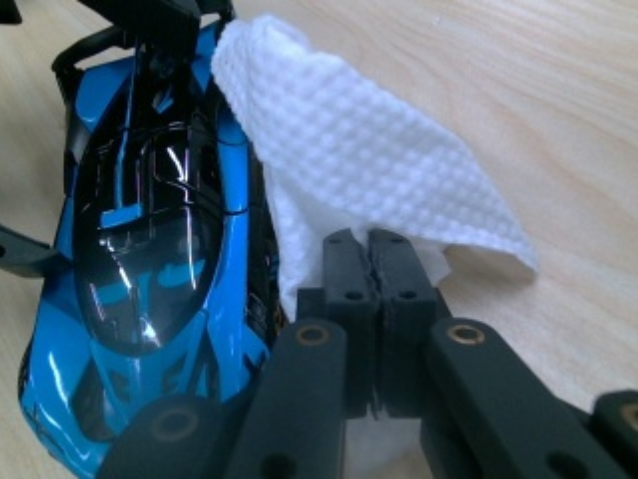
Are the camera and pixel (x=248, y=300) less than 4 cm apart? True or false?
False
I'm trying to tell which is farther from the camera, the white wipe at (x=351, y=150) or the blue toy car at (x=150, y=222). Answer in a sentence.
From the camera's viewpoint, the farther of the white wipe at (x=351, y=150) and the blue toy car at (x=150, y=222) is the blue toy car.
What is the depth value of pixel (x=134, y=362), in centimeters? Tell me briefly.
The z-distance from the camera to pixel (x=134, y=362) is 10.2 cm.
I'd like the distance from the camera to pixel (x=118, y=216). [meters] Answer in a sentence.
From the viewpoint of this photo, pixel (x=118, y=216) is 0.109 m away.
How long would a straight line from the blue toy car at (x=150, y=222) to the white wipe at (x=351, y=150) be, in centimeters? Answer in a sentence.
Between the blue toy car at (x=150, y=222) and the white wipe at (x=351, y=150), the distance is 5.7 cm.
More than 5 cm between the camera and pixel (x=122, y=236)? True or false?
True
